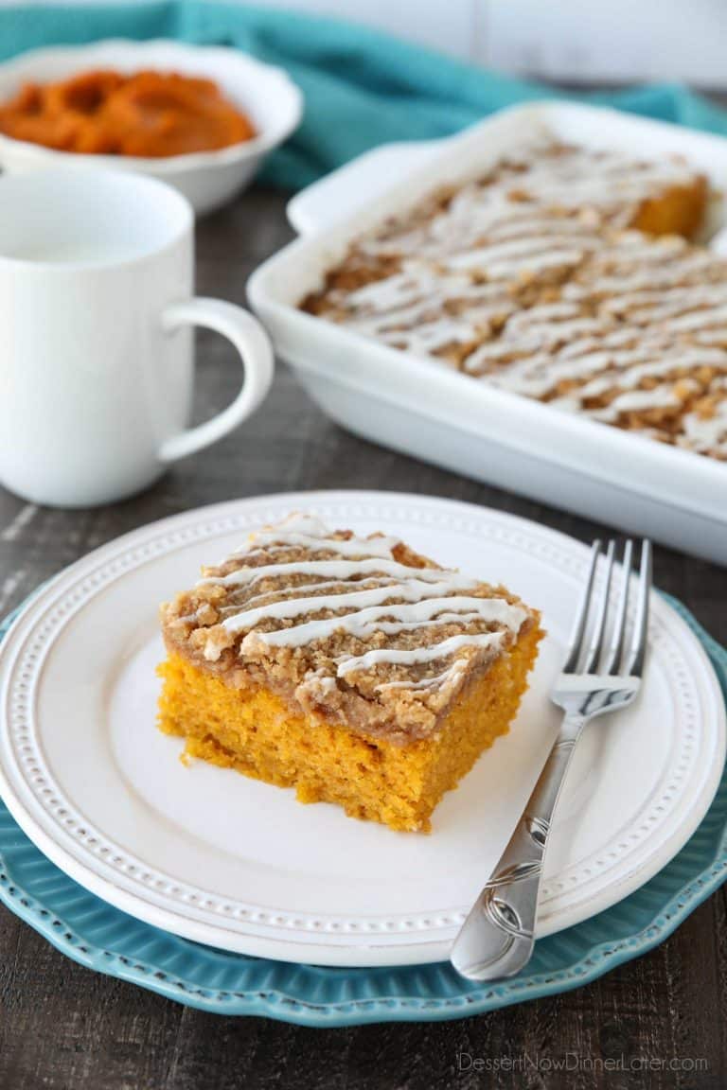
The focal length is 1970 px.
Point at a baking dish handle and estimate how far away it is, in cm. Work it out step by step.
Pixel: (355, 184)
Edges: (289, 221), (441, 141)
Size in pixels = sqrt((441 - 289)^2 + (221 - 141)^2) = 172 px
Physical size ≈ 8.3 cm
Distance from the camera = focal length * physical size / size in pixels = 1970 * 8.3 / 172 = 95.1 cm
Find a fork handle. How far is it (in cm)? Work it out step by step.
Pixel: (516, 879)
Edges: (479, 979), (575, 715)
Size in pixels = sqrt((575 - 479)^2 + (979 - 715)^2) = 281 px
Physical size ≈ 8.1 cm
Distance from the camera = focal length * physical size / size in pixels = 1970 * 8.1 / 281 = 56.8 cm
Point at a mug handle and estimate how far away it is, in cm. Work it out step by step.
Pixel: (249, 357)
Edges: (207, 446), (231, 304)
Size in pixels = sqrt((231 - 207)^2 + (446 - 304)^2) = 144 px
Physical size ≈ 5.7 cm
Distance from the camera = focal length * physical size / size in pixels = 1970 * 5.7 / 144 = 78.0 cm
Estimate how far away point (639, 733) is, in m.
0.65
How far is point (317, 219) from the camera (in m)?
0.92
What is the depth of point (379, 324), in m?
0.84
